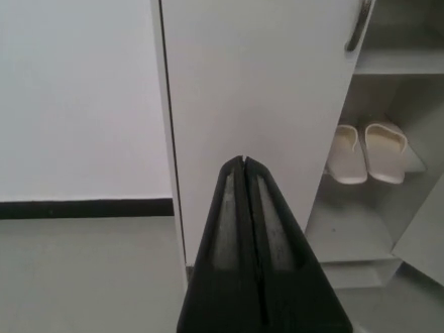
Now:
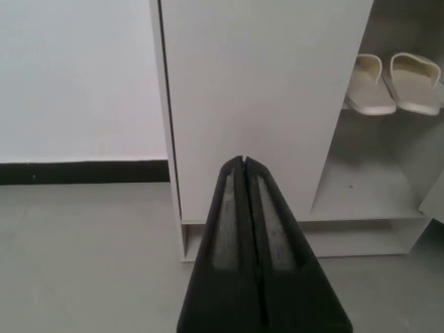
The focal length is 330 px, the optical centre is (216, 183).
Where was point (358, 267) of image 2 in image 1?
[340, 299]
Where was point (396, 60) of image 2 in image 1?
[369, 129]
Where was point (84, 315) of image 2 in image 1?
out of view
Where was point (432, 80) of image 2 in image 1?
[400, 147]
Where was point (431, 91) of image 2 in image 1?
[398, 159]
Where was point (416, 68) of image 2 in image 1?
[387, 134]
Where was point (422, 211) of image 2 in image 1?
[394, 254]
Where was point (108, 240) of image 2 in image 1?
[120, 273]
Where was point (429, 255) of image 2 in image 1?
[403, 288]
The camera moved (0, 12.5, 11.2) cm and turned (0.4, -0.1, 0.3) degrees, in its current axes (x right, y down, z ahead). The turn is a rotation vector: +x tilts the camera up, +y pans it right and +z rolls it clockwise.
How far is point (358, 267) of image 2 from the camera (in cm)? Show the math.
Match in image 1: (340, 299)
Lens distortion: small
Without the rotation = (340, 299) rotated by (-0.4, 0.1, -0.3) degrees = (342, 301)
Disparity in y = 301 - 267 = 34 px
Pixels from centre = 301 - 183 = 118 px
Depth = (focal length * move down - pixels from centre * move ahead) / disparity = (330 * 12.5 - 118 * 11.2) / 34 = (4125 - 1321.6) / 34 = 2803.4 / 34 = 82.5 cm
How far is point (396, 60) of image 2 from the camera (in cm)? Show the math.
Match in image 1: (369, 129)
Lens distortion: small
Without the rotation = (369, 129) rotated by (-0.4, 0.1, -0.3) degrees = (369, 131)
Disparity in y = 131 - 60 = 71 px
Pixels from centre = 131 - 183 = -52 px
Depth = (focal length * move down - pixels from centre * move ahead) / disparity = (330 * 12.5 - (-52) * 11.2) / 71 = (4125 - (-582.4)) / 71 = 4707.4 / 71 = 66.3 cm
